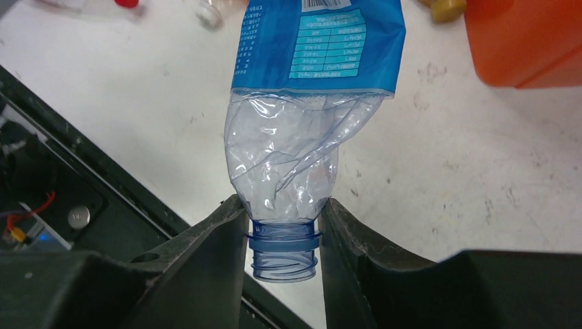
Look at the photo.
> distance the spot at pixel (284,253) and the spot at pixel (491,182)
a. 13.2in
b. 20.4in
a. 13.2in
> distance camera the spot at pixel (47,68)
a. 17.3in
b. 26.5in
a. 17.3in
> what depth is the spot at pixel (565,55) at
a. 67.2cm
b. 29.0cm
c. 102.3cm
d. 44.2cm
b. 29.0cm
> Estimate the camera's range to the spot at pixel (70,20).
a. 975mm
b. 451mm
b. 451mm
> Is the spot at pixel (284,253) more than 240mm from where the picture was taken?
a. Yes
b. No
b. No
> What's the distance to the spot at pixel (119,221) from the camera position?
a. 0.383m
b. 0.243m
a. 0.383m
